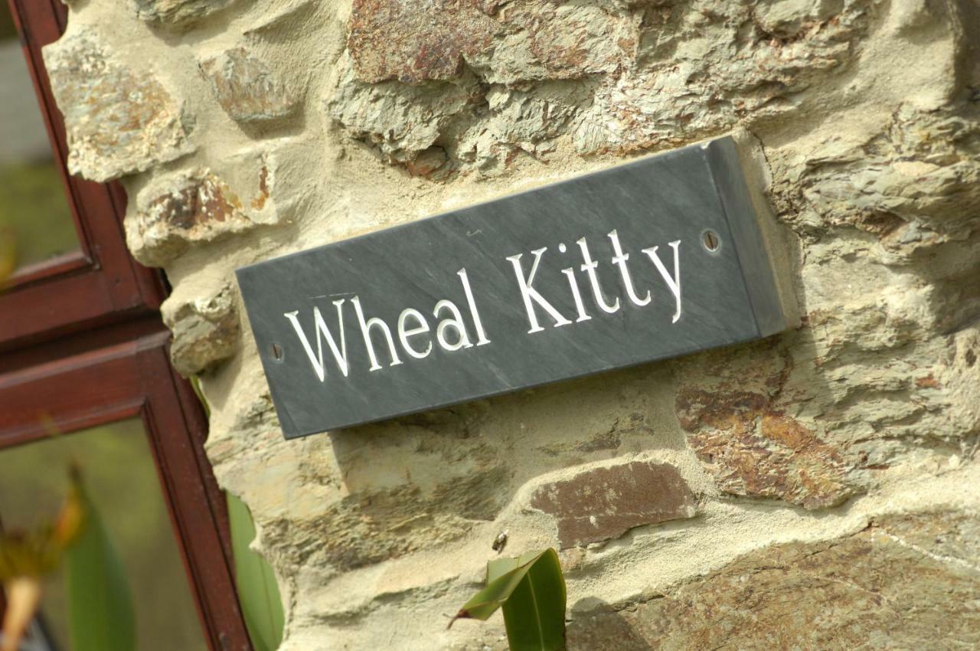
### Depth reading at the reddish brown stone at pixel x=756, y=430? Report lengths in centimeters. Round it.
80 cm

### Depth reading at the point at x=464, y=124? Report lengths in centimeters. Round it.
85 cm

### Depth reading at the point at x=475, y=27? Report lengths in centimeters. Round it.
82 cm

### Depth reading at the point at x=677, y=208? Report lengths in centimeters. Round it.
77 cm

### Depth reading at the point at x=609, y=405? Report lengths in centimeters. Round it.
84 cm

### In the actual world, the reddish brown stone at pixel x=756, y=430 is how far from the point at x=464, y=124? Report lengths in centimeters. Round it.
24 cm

